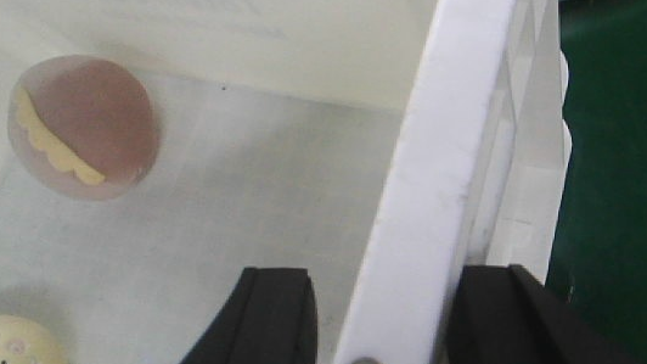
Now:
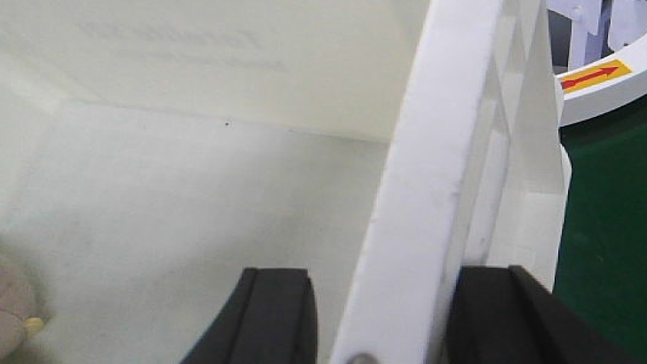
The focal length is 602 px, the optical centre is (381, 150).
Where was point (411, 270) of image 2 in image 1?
moved
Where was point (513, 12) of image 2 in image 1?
moved
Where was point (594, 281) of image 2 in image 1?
[622, 175]
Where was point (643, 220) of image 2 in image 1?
out of view
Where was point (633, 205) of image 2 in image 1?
out of view
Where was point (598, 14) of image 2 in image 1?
out of view
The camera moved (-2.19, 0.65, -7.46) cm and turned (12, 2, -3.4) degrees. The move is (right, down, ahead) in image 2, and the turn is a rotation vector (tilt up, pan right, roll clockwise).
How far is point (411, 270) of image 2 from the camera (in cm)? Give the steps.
Match in image 1: it moved, so can't triangulate
Depth ≈ 9.5 cm
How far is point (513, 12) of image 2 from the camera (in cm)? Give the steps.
Match in image 1: it moved, so can't triangulate
Depth ≈ 14.1 cm
